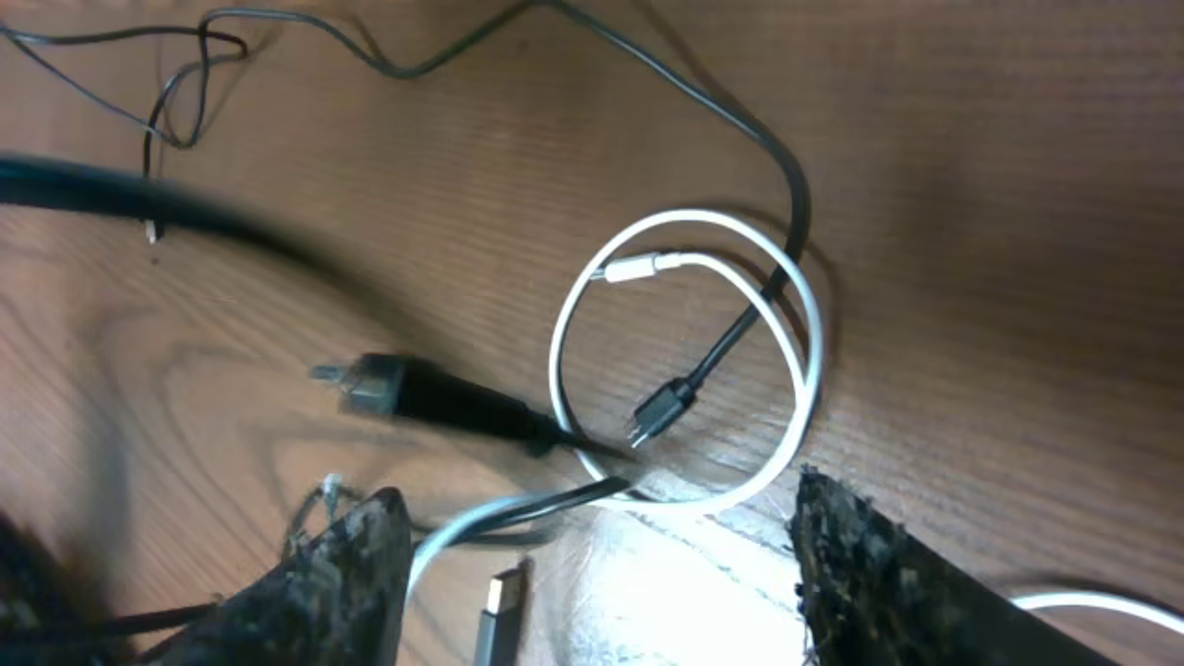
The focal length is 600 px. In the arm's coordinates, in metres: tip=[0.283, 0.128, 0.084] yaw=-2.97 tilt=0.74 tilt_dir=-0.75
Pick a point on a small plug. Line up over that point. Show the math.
Small plug: pixel (663, 407)
Where the gripper would land: (742, 489)
Offset right in the picture ≈ -0.024 m
Offset up in the picture ≈ 0.024 m
Picture right, in the arm's axes = (cos(yaw), sin(yaw)) = (cos(-2.97), sin(-2.97)) = (-0.985, -0.171)
Picture up, in the arm's axes = (-sin(yaw), cos(yaw)) = (0.171, -0.985)
Move = offset right * picture right + offset up * picture up = -0.024 * (-0.985, -0.171) + 0.024 * (0.171, -0.985) = (0.028, -0.020) m
New position = tip + move = (0.283, 0.128) + (0.028, -0.020) = (0.311, 0.108) m
Distance to move = sqrt(0.028^2 + (-0.020)^2) = 0.034 m
Lined up before moving (within 0.02 m)? 0.034 >= 0.02, so no
